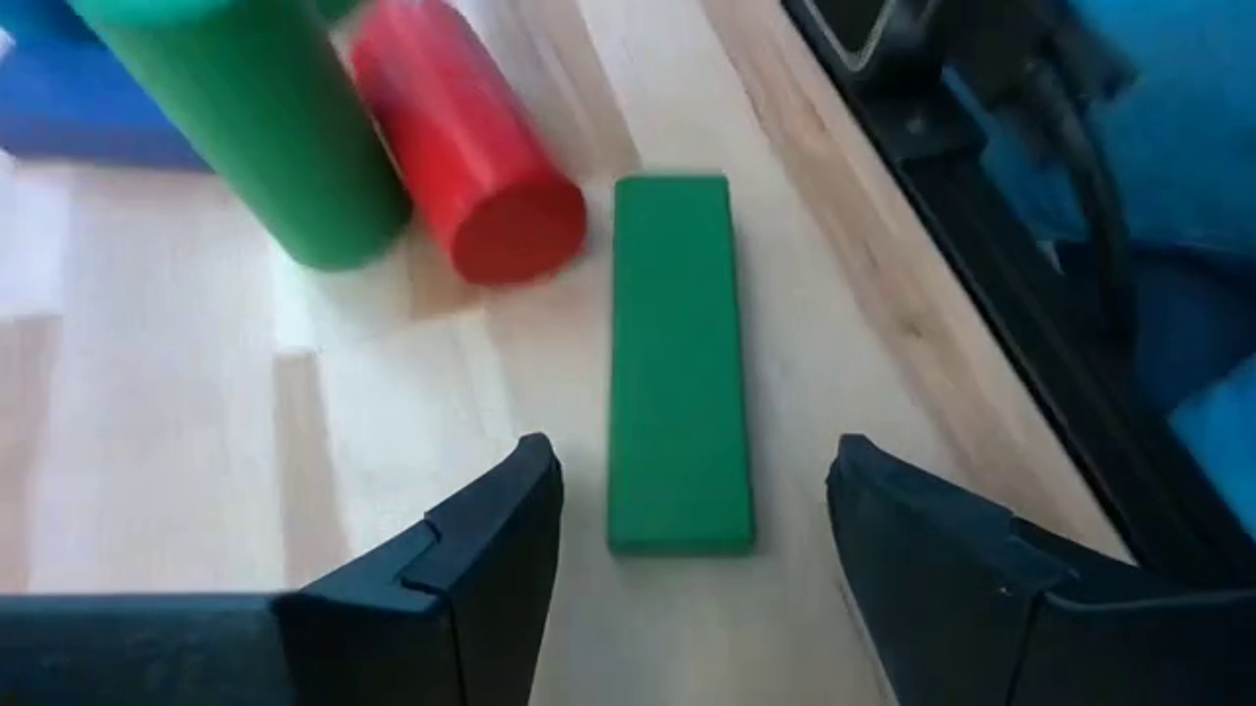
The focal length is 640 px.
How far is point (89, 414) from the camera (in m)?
0.121
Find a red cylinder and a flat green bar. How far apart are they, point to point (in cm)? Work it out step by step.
Red cylinder: at (471, 146), depth ≈ 11.5 cm
Flat green bar: at (680, 363), depth ≈ 11.0 cm
Difference across the image ≈ 5.4 cm
Depth difference = 11.5 - 11.0 = 0.5 cm
Straight-line distance = sqrt(difference across the image^2 + depth difference^2) = sqrt(5.4^2 + 0.5^2) = 5.4 cm
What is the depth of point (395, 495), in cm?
11.4
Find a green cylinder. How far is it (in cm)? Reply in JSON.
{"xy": [265, 118], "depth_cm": 10.1}
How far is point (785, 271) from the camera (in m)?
0.135
